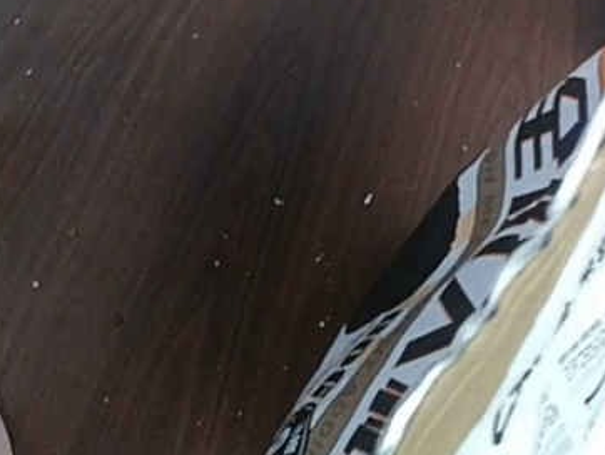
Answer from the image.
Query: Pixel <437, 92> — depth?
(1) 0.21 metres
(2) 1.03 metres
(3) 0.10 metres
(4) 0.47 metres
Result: (4)
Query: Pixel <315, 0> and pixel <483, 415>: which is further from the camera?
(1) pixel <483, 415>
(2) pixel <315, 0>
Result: (2)
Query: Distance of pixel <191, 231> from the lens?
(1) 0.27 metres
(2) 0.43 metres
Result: (2)
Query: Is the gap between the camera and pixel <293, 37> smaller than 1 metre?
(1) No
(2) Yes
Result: (2)
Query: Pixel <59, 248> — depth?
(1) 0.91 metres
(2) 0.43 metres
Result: (2)
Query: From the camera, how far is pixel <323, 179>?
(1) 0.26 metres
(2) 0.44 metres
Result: (2)
